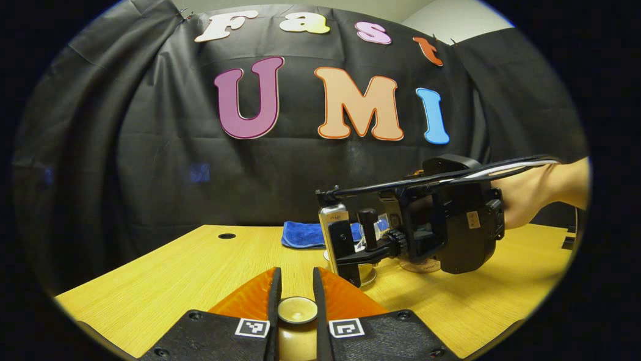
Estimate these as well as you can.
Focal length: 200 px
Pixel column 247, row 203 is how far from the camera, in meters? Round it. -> 0.62 meters
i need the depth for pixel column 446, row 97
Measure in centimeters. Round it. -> 73 centimeters
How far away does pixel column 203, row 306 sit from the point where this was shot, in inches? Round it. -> 6 inches
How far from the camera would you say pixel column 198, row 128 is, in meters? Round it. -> 0.57 meters
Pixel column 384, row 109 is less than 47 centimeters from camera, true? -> no
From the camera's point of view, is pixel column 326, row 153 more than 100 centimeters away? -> no
